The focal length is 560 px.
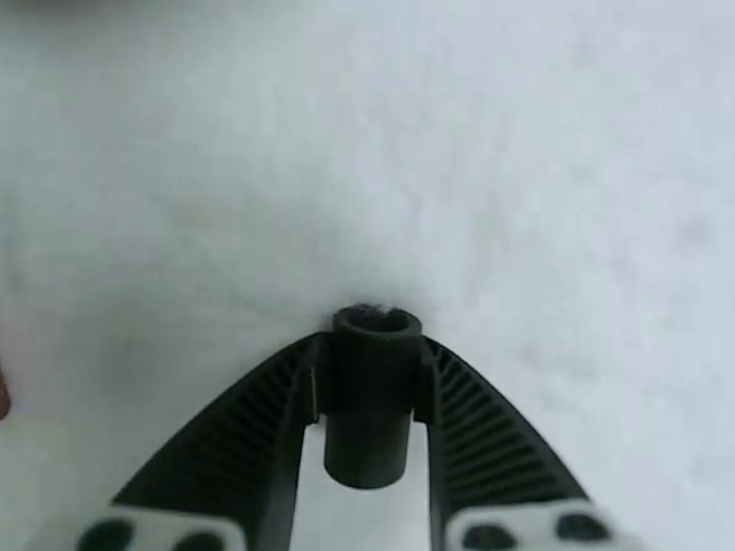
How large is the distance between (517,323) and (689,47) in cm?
6.9

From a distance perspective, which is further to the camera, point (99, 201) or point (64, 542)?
point (99, 201)

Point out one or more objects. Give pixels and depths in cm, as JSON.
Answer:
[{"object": "short black tubular sleeve", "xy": [371, 433], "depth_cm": 13.0}]

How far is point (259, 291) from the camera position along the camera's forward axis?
141 mm

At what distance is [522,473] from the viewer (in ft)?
0.294

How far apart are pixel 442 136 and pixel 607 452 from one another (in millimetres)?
91

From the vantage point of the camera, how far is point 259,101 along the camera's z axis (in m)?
0.128

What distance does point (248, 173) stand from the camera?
133mm

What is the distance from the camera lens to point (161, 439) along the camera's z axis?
15.6 centimetres

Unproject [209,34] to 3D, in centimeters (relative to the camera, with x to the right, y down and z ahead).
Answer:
(-3.4, -5.2, 12.5)

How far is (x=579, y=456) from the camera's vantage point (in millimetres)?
145

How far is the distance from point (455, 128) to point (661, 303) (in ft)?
0.210

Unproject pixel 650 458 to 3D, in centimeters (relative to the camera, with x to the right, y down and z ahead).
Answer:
(7.3, 4.7, 14.4)

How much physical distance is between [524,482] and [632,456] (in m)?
0.073

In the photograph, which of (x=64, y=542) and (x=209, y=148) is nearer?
(x=64, y=542)

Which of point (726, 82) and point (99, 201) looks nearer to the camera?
point (726, 82)

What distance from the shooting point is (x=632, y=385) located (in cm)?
13.8

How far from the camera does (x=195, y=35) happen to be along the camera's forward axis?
4.92 inches
